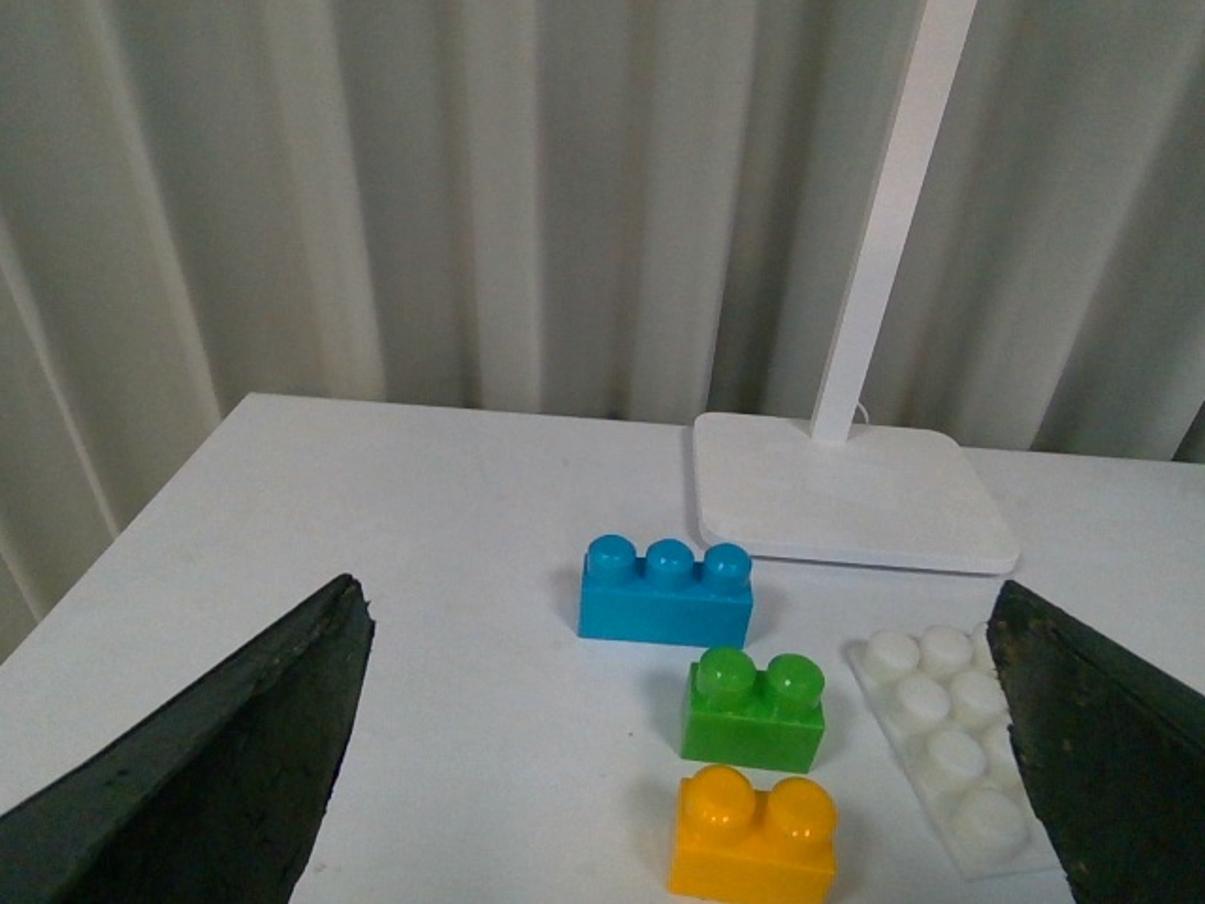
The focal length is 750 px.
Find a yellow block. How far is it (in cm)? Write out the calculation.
Pixel: (755, 837)
Opposite edges: (676, 828), (835, 847)
Span in the image = sqrt((835 - 676)^2 + (847 - 828)^2) = 160 px
Physical span: about 6.3 cm
Depth = focal length * physical span / span in the image = 750 * 6.3 / 160 = 29.5 cm
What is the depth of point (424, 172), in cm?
61.9
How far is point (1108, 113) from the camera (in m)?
0.55
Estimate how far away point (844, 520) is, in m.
0.52
